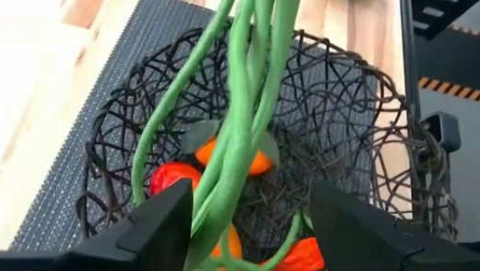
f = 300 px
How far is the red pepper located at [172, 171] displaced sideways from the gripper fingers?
Left by 2.5 inches.
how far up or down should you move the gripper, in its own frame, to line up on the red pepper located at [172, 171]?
Down by 2.7 inches.
